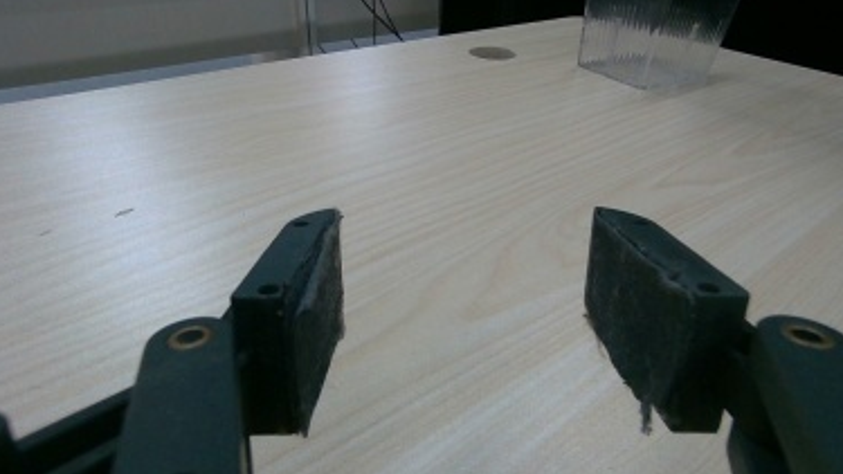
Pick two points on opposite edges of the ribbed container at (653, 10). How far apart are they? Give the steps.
Physical size ≈ 12.1 cm
Edges: (588, 2), (728, 21)
Size in pixels = √((728 − 588)² + (21 − 2)²) = 141 px
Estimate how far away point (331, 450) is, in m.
0.14
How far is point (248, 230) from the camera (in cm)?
23.3
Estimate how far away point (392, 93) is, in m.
0.39
